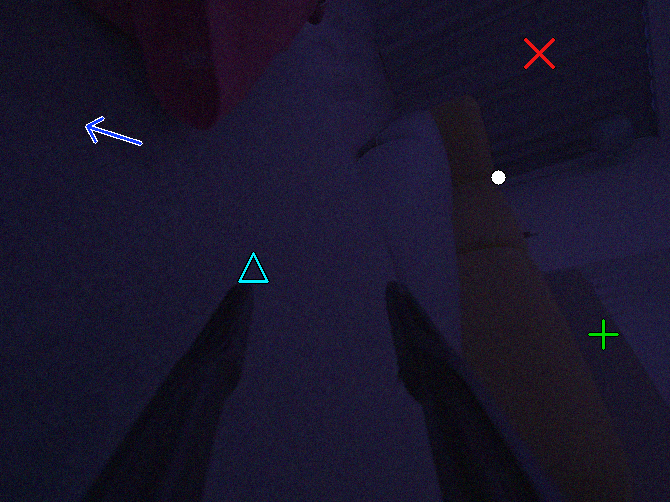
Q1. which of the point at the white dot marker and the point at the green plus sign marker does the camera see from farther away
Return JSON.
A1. {"answer": "point at the white dot marker"}

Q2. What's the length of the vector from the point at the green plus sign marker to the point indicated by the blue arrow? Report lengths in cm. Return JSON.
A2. {"answer_cm": 176}

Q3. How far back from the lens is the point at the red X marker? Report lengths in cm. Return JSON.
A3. {"answer_cm": 309}

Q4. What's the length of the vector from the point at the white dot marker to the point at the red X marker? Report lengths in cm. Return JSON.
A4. {"answer_cm": 112}

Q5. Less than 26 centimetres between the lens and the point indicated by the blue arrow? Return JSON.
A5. {"answer": true}

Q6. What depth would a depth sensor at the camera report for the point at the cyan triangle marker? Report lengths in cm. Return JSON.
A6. {"answer_cm": 17}

